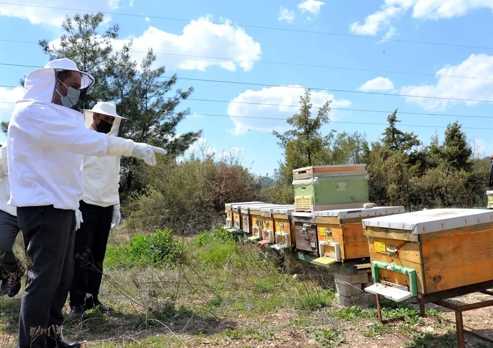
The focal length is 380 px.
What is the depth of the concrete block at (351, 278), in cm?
396.9
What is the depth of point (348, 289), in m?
3.92
